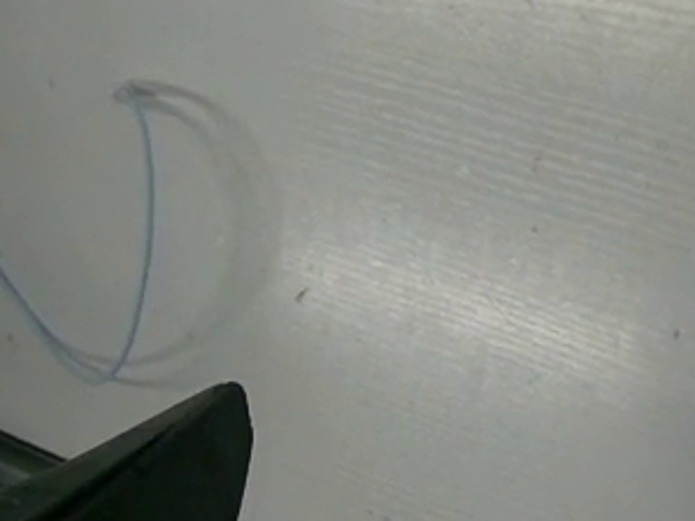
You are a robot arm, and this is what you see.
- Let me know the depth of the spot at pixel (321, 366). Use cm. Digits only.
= 36.4
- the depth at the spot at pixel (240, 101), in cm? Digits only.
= 37.1
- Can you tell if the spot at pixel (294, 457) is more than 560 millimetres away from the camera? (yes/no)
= No.
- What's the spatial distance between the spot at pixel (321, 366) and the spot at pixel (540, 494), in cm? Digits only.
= 9.9
